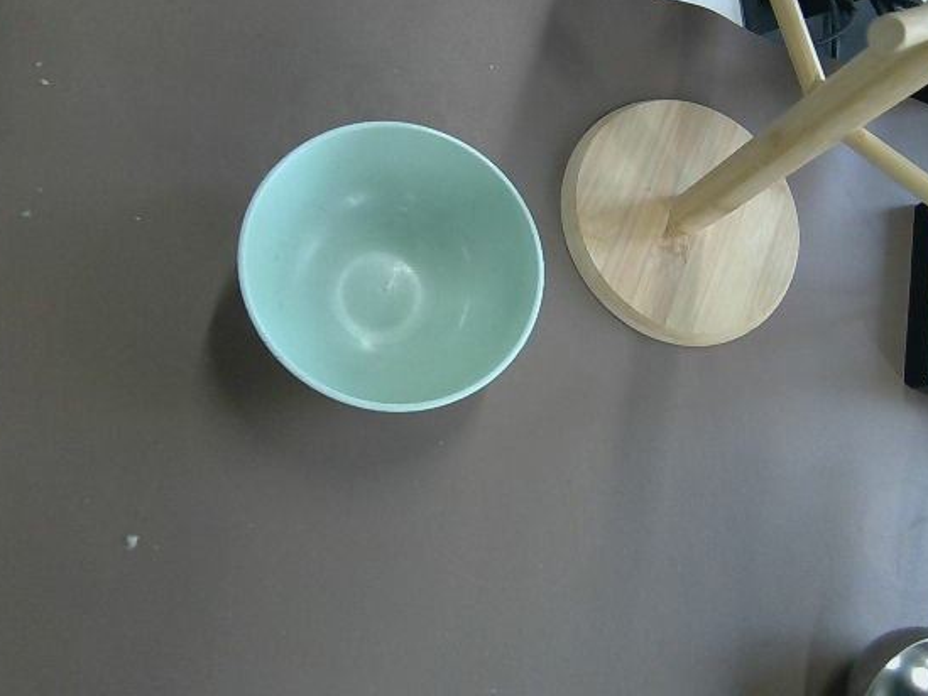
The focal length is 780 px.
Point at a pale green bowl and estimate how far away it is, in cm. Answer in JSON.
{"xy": [389, 249], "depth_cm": 39.0}
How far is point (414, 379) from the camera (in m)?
0.35
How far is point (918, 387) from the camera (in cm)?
47.0
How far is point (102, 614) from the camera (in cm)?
32.4
